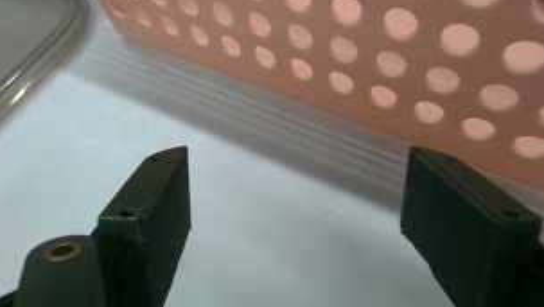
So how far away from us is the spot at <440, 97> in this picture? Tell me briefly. That's 11.6 centimetres.
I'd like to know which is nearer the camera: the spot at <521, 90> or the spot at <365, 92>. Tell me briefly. The spot at <521, 90>, I think.
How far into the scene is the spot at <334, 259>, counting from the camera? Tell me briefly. I'd say 12.6 centimetres.
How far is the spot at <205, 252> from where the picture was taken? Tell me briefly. About 13.0 centimetres from the camera.
